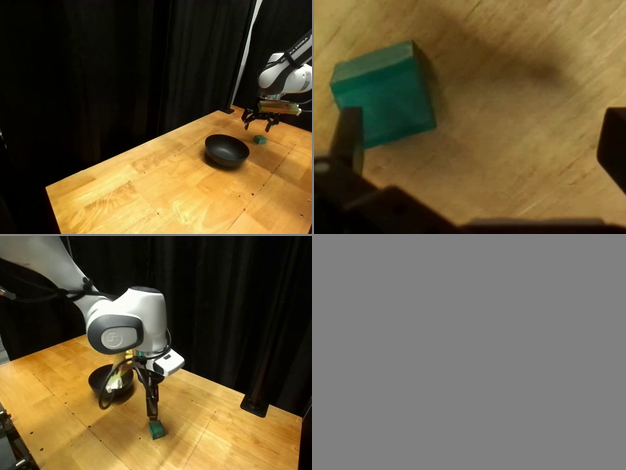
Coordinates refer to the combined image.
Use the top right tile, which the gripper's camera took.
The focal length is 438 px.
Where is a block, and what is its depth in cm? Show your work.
Location: (393, 94)
Endpoints: (371, 52), (400, 139)
Span in the image = √((400 − 371)² + (139 − 52)²) = 92 px
Real span ≈ 4.4 cm
Depth = focal length × real span / span in the image = 438 × 4.4 / 92 = 20.9 cm
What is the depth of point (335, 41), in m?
0.218
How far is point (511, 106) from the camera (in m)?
0.226
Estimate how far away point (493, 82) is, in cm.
22.2
